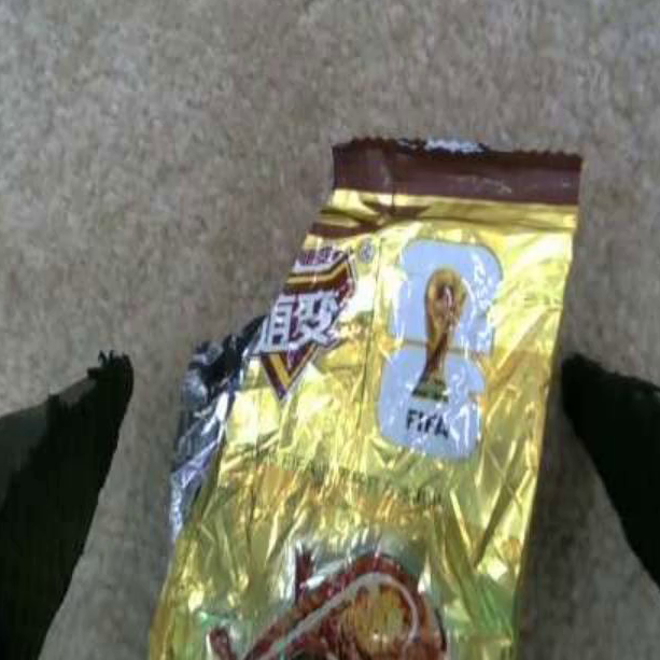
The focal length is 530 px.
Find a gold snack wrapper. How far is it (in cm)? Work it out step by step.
Position in the image: (346, 567)
Opposite edges: (228, 416), (538, 459)
Apparent span = √((538 - 228)² + (459 - 416)²) = 313 px
True span ≈ 5.8 cm
Distance from the camera = focal length × true span / apparent span = 530 × 5.8 / 313 = 9.8 cm
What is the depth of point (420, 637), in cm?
9.2
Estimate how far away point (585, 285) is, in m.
0.11
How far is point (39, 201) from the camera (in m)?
0.13
